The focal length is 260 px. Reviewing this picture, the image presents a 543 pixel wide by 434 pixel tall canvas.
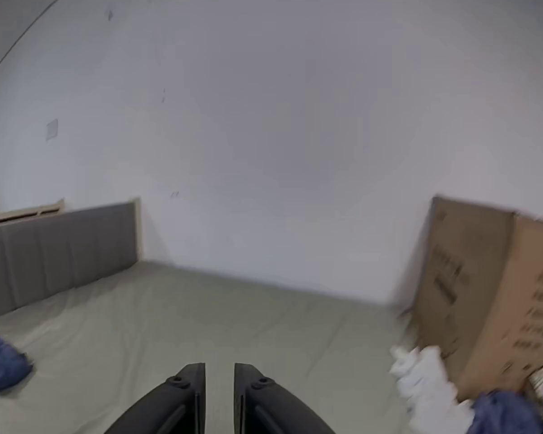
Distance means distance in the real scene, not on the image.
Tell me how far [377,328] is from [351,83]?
0.993m

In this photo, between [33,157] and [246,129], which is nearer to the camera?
[246,129]

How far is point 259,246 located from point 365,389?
81.3 cm

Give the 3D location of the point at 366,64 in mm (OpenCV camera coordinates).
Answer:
(447, -684, 995)

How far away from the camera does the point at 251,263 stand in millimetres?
1238

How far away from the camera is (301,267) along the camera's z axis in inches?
46.15

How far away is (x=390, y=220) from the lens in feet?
3.441

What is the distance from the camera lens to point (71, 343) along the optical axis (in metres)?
0.517

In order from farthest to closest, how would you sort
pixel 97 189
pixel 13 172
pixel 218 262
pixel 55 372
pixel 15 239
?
1. pixel 13 172
2. pixel 97 189
3. pixel 218 262
4. pixel 15 239
5. pixel 55 372

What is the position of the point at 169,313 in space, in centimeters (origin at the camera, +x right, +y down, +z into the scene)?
(-35.2, 33.4, 79.8)

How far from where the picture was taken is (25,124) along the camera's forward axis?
1.759 m

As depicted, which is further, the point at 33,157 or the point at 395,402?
the point at 33,157

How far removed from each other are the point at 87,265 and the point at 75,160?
40.86 inches

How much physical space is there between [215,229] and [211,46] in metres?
0.994

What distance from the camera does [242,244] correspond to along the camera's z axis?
1.242 meters

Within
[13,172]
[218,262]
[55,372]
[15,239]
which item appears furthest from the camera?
[13,172]

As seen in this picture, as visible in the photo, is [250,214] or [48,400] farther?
[250,214]

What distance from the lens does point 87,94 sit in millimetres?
1446

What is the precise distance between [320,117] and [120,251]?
1233 millimetres

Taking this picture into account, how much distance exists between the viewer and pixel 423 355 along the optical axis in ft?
1.912

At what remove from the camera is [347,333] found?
0.784 m

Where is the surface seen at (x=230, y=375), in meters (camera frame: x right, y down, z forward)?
(-0.088, 0.380, 0.531)

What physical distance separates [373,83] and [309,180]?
0.531 meters
